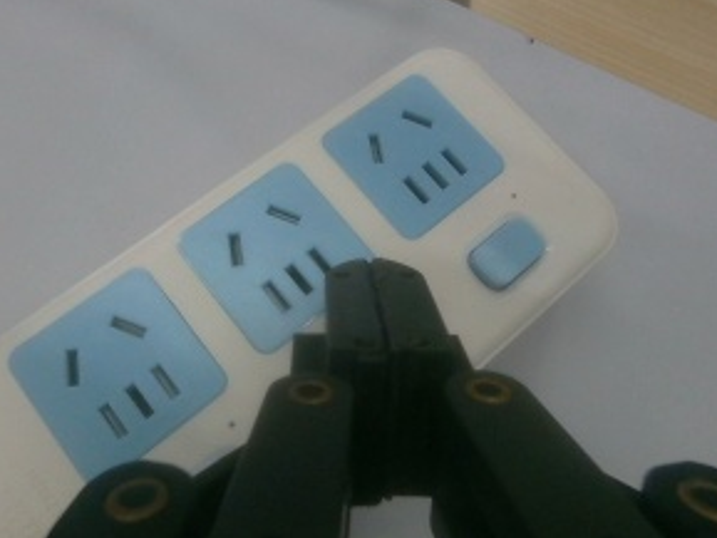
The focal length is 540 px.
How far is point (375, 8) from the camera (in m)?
0.18
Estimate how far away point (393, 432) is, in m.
0.08
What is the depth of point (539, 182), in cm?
13.2
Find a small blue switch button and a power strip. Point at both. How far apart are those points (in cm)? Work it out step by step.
Small blue switch button: pixel (509, 251), depth ≈ 12.5 cm
Power strip: pixel (423, 179), depth ≈ 13.0 cm
Difference in the image plane ≈ 2.6 cm
Depth difference = 13.0 - 12.5 = 0.5 cm
Distance = √(difference in the image plane² + depth difference²) = √(2.6² + 0.5²) = 2.6 cm
